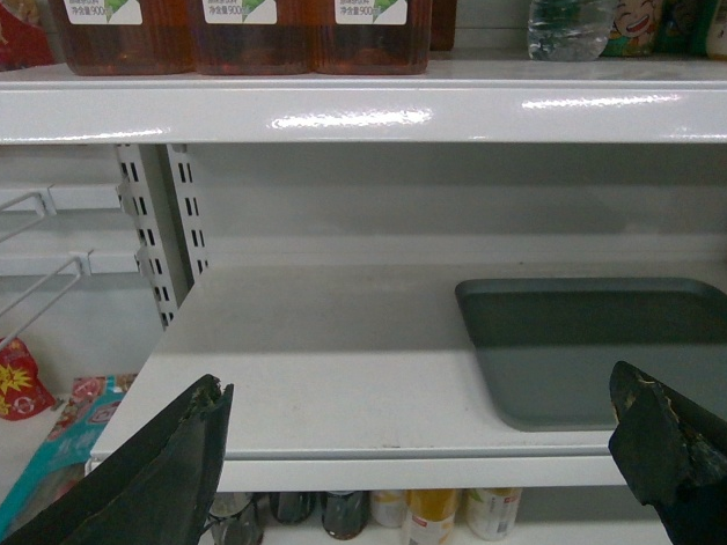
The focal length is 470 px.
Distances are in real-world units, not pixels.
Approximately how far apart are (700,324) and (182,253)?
70.1 centimetres

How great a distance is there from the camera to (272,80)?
0.258 meters

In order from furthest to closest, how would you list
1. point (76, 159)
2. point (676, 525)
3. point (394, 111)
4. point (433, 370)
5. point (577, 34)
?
1. point (76, 159)
2. point (433, 370)
3. point (577, 34)
4. point (394, 111)
5. point (676, 525)

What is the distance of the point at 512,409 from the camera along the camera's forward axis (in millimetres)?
426

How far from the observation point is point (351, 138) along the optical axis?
26.0 centimetres

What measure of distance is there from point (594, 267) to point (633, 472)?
0.643 m

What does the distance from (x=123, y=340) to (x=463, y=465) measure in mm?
586

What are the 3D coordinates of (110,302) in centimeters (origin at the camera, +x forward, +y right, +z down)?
(70.6, -38.1, 4.5)

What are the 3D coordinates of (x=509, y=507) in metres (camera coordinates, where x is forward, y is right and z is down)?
(0.573, 0.183, 0.295)

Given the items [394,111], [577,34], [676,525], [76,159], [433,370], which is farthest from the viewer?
[76,159]

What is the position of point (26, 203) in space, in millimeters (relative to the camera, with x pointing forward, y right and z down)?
(605, -432, -89)

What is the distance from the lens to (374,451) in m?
0.396

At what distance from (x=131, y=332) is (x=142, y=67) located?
1.856 ft

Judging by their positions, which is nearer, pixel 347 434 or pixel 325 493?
pixel 347 434

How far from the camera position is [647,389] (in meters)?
0.085

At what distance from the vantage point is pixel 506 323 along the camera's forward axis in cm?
55.0

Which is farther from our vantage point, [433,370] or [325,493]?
[325,493]

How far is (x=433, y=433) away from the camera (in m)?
0.409

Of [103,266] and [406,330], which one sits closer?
[406,330]

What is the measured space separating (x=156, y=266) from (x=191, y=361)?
0.788 feet

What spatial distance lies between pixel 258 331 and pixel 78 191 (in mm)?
303

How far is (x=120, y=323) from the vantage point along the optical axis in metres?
0.726

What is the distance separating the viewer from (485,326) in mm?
546
